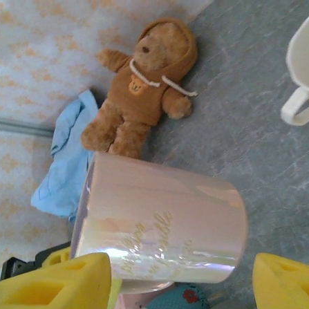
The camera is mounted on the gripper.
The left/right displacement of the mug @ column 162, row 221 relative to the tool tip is 0.5 inches left.
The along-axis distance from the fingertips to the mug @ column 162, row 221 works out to 2.7 inches.
